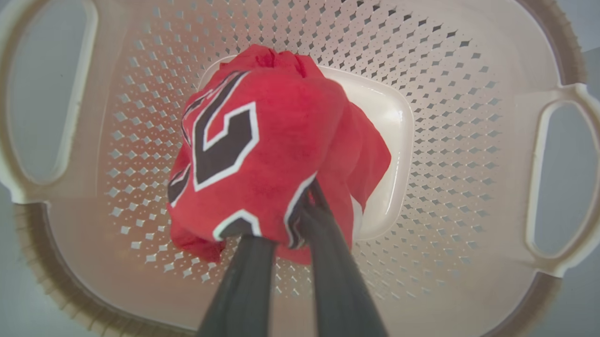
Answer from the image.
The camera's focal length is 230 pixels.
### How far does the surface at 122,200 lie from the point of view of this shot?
16.1 cm.

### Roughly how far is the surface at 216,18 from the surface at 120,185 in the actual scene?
15.4 cm.

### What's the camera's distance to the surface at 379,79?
25.8 cm.

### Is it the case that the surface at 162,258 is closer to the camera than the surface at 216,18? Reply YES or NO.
YES.

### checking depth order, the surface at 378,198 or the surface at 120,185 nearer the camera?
The surface at 120,185.

